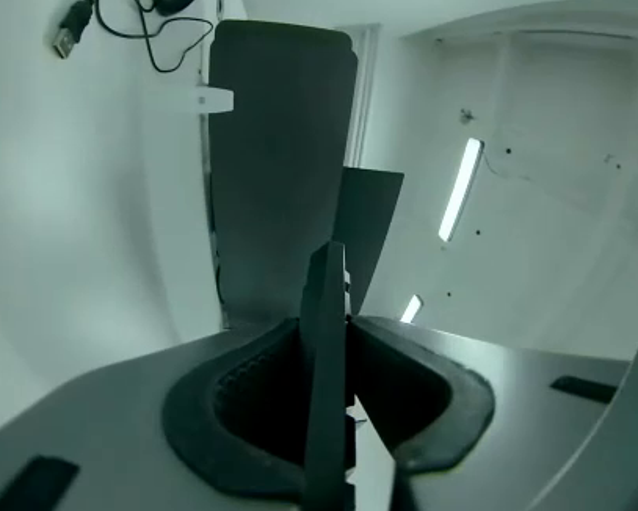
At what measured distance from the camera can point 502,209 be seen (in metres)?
2.354

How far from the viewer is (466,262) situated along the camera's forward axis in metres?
3.000

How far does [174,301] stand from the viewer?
287mm

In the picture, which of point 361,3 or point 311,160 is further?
point 361,3

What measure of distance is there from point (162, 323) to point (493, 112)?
10.888ft

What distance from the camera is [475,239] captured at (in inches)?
109.67

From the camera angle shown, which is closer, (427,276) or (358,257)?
(358,257)

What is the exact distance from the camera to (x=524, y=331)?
91.70 inches

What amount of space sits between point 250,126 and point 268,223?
189mm

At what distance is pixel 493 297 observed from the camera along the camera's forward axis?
8.877ft

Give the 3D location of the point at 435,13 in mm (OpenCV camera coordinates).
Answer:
(1108, -2166, 1334)

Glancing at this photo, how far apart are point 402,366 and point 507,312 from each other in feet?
11.290

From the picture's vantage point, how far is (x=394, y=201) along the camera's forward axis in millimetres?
618

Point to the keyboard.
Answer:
[323,391]

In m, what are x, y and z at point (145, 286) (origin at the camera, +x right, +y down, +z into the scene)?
(-0.170, 0.037, 0.207)

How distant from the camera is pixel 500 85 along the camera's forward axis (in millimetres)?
1797

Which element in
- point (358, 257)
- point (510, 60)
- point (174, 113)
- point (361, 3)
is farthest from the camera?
point (510, 60)

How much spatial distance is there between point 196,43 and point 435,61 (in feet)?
11.928
